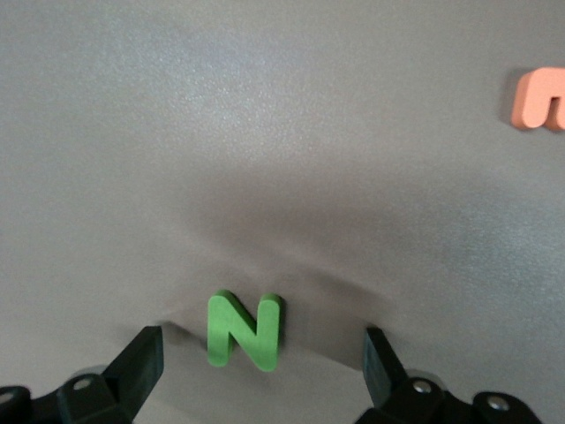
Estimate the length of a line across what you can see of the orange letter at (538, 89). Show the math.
Actual size: about 1.9 cm
Edges: (538, 69), (538, 126)
Size in pixels = 126 - 69 = 57 px
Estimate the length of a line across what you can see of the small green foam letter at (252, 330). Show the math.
Actual size: about 2.9 cm
Edges: (207, 327), (278, 332)
Size in pixels = sqrt((278 - 207)^2 + (332 - 327)^2) = 71 px
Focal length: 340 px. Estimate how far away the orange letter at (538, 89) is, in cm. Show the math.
Distance from the camera = focal length * actual size / size in pixels = 340 * 1.9 / 57 = 11.3 cm
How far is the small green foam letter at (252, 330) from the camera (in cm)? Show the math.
Distance from the camera = focal length * actual size / size in pixels = 340 * 2.9 / 71 = 13.9 cm
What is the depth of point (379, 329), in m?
0.143
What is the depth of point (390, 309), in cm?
14.1
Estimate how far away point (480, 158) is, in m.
0.129
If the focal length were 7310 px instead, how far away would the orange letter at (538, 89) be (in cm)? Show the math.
Distance from the camera = focal length * actual size / size in pixels = 7310 * 1.9 / 57 = 243.7 cm
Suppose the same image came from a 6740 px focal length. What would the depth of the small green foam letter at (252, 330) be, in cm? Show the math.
Distance from the camera = focal length * actual size / size in pixels = 6740 * 2.9 / 71 = 275.3 cm
